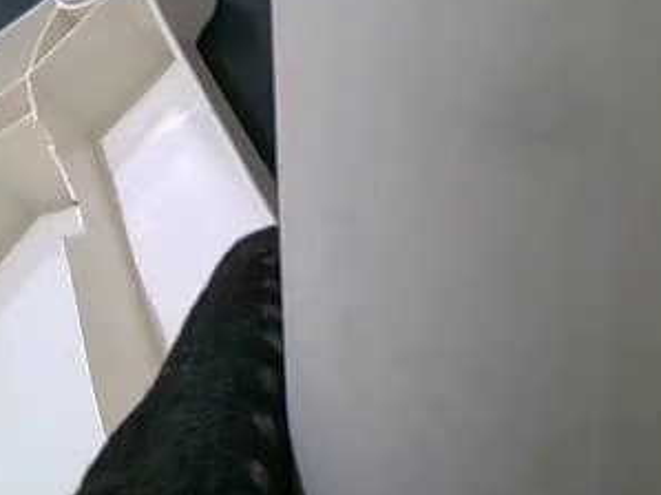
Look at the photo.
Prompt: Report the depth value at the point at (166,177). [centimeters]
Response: 28.5

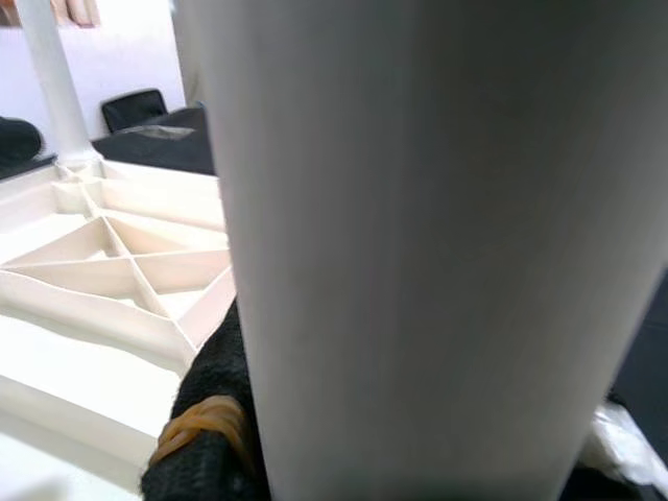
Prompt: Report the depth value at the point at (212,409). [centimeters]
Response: 6.4

